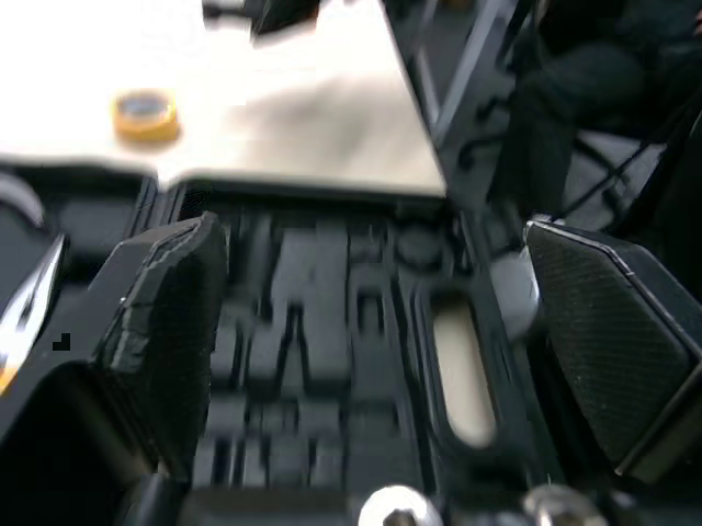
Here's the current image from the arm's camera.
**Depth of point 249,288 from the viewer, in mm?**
256 millimetres

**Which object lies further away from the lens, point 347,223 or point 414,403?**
point 347,223

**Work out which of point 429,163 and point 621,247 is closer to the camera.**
point 621,247

